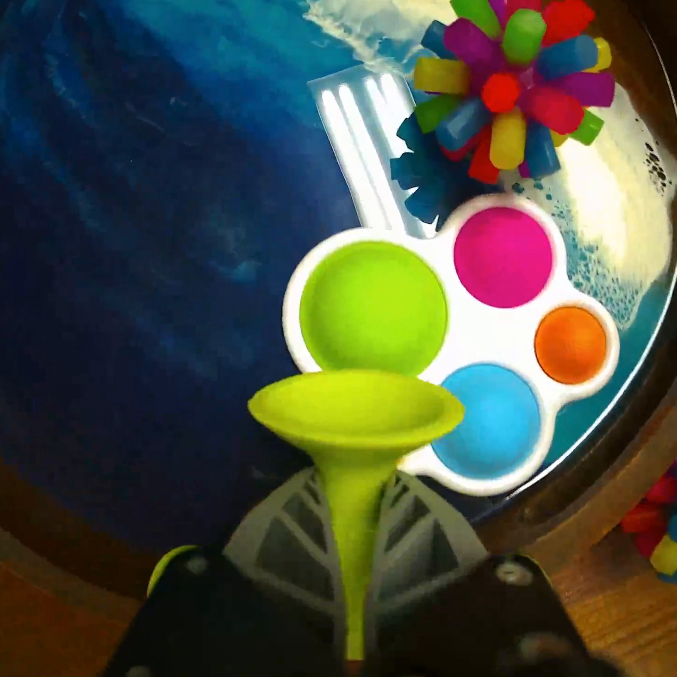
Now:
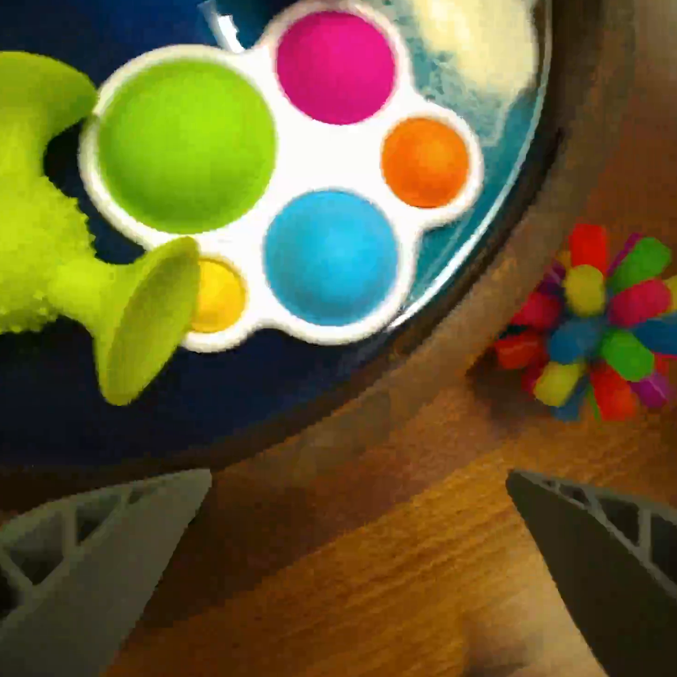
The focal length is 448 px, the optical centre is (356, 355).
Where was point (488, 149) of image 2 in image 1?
[624, 331]
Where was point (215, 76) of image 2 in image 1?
[402, 259]
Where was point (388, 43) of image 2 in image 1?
[549, 238]
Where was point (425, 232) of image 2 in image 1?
[565, 405]
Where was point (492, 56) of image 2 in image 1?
[633, 247]
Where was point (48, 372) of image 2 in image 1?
[225, 485]
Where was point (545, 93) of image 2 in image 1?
[675, 281]
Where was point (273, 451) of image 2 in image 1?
hidden
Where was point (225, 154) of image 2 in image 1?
[411, 332]
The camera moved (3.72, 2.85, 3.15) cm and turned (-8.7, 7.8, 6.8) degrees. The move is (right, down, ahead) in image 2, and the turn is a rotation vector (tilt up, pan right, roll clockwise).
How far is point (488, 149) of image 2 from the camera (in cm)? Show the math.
Same point in image 1: (624, 331)
Lens distortion: too large to triangulate
Depth by eye ≈ 17.4 cm
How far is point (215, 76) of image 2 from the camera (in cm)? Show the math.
Same point in image 1: (402, 259)
Lens distortion: too large to triangulate
Depth by eye ≈ 13.9 cm
